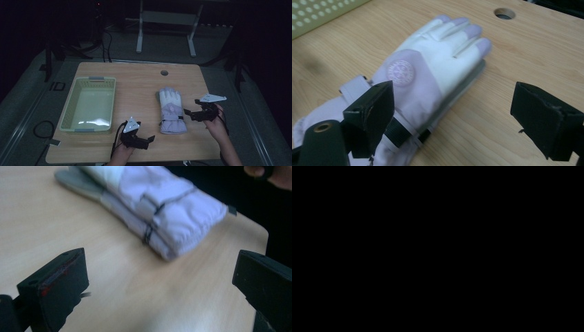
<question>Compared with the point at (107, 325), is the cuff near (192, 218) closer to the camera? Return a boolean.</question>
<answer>False</answer>
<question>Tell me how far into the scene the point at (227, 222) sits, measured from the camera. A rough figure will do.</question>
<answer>Roughly 33 cm.</answer>
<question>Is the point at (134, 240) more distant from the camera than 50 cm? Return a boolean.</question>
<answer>False</answer>
